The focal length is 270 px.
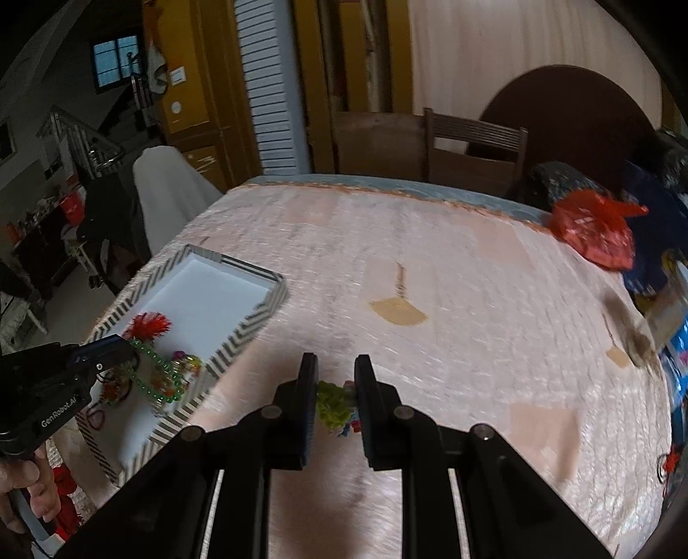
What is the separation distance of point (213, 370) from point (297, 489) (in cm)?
14.9

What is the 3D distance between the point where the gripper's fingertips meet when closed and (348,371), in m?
0.148

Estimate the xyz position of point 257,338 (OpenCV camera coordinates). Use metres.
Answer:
(-0.091, 0.054, 0.309)

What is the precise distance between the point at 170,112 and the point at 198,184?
55.2cm

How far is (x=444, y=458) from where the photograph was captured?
0.177ft

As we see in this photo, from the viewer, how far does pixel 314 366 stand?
106 mm

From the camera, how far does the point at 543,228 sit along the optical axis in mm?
433

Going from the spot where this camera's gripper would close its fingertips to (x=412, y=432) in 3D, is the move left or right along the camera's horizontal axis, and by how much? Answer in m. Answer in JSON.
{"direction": "right", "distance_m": 0.022}

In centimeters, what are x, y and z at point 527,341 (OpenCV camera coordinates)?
(25.0, 6.0, 26.6)

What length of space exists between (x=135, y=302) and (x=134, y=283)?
0.335 feet

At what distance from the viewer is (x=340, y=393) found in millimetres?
122

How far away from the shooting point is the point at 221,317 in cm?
33.2

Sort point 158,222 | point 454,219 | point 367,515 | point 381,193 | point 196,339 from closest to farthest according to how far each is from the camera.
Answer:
point 367,515 → point 196,339 → point 454,219 → point 381,193 → point 158,222

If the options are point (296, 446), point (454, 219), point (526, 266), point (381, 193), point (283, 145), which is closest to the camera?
point (296, 446)

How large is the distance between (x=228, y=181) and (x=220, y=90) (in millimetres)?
466

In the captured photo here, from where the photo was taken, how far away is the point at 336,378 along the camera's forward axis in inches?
10.45

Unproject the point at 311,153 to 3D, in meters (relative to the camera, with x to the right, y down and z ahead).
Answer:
(-0.101, -0.706, 1.183)

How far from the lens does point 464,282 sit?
345mm

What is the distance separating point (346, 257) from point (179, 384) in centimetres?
29.4

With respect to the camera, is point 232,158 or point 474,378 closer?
point 474,378

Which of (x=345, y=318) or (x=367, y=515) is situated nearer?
(x=367, y=515)

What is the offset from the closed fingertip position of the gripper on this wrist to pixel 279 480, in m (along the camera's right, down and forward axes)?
(-0.049, 0.133, 0.063)

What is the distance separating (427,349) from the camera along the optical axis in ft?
0.916

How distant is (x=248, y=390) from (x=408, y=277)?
0.255 m

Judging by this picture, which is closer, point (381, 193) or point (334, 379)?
point (334, 379)

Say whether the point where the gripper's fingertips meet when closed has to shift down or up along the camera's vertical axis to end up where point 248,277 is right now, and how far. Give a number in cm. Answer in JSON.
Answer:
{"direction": "up", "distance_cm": 6.1}

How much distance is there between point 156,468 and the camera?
46mm
